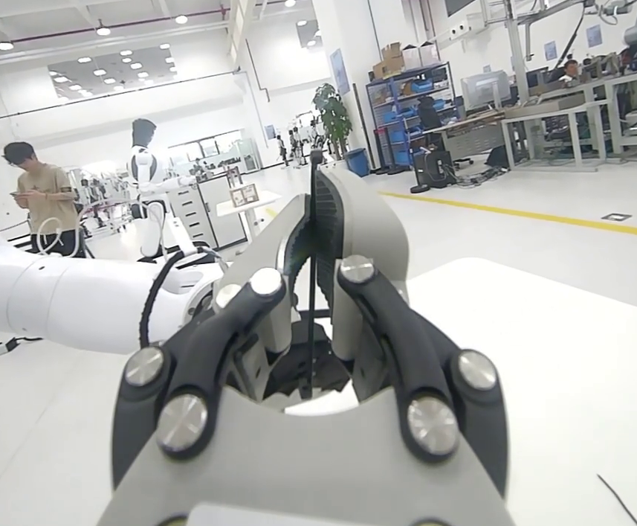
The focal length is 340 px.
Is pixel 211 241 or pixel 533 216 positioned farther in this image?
pixel 211 241

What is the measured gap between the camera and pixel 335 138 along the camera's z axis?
17.441ft

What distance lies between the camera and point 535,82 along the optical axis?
359.8 cm

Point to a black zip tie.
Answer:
(314, 283)

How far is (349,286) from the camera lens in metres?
0.096

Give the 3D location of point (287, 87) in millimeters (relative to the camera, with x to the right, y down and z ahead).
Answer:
(-641, -3593, 6140)

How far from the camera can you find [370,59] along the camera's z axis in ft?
13.332

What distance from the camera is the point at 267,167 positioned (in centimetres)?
653.3

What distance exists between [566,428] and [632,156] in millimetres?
4025

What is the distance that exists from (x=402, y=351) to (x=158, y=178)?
3067 mm

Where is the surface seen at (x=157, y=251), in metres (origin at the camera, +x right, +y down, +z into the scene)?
(-1.474, -0.131, 3.047)

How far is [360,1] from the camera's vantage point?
3778 mm

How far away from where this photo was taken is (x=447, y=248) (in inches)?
96.71

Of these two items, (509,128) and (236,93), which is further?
(236,93)

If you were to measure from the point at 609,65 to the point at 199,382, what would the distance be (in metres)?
4.578

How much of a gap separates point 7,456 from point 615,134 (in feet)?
16.360

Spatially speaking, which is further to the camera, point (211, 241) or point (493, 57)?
point (493, 57)

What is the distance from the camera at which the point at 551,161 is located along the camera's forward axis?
11.727ft
